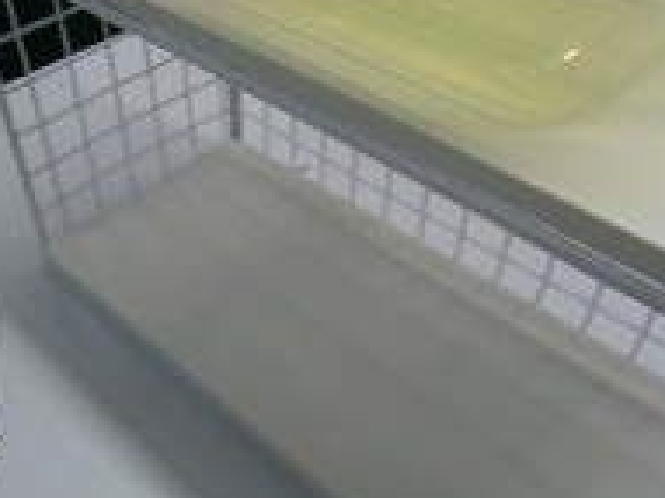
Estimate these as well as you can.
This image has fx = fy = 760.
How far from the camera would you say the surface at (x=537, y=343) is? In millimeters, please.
approximately 381 millimeters

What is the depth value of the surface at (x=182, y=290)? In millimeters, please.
approximately 399 millimeters

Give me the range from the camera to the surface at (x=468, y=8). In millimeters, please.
approximately 192 millimeters

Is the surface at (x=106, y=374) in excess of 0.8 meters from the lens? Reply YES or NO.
NO

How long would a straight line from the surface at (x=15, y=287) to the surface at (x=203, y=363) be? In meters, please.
approximately 0.134 meters

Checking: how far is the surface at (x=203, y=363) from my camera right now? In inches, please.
approximately 14.4 inches

